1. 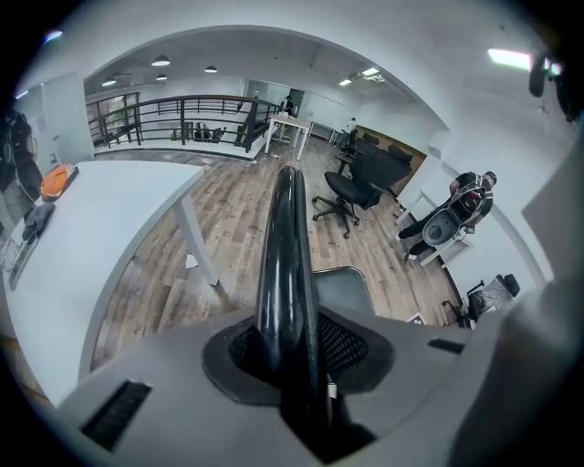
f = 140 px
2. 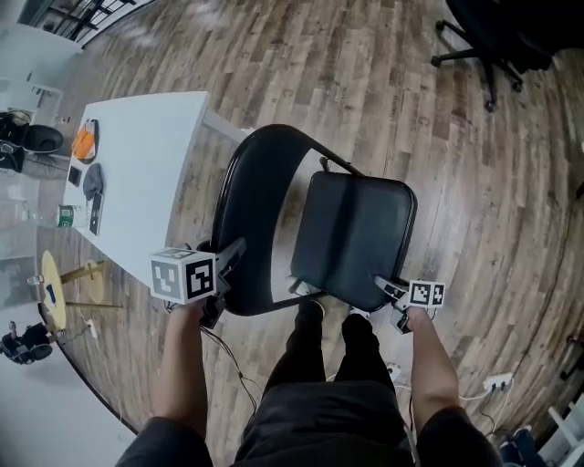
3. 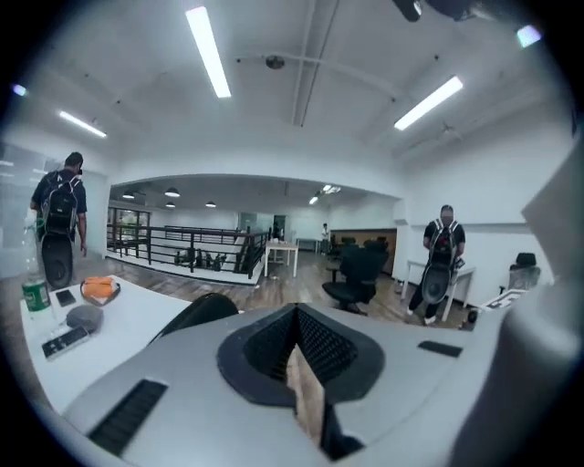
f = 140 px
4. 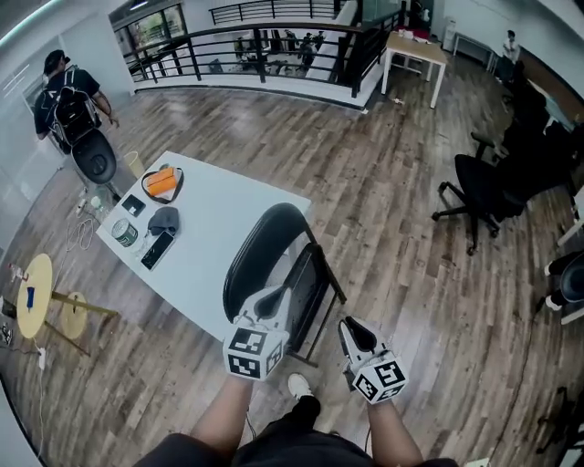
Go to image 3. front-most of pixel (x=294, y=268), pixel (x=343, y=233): Pixel (x=294, y=268)
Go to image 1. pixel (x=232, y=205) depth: 1.39 meters
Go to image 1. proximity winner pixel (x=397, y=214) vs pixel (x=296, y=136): Pixel (x=397, y=214)
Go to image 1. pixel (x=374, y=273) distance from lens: 1.29 meters
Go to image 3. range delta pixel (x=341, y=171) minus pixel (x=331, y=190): -2.30 meters
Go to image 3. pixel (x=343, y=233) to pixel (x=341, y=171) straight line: 3.48 meters
